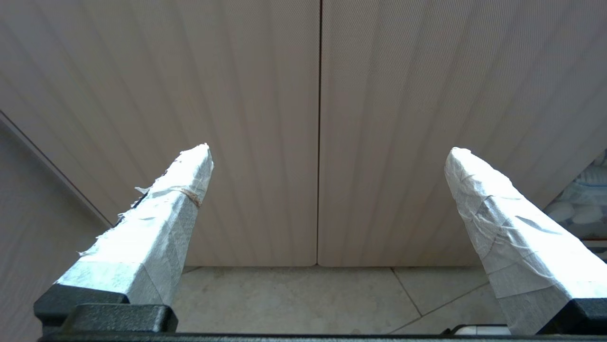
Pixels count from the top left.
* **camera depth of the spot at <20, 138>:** 48.3 cm
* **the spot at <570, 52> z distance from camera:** 33.7 cm
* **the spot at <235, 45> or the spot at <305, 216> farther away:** The spot at <305, 216>
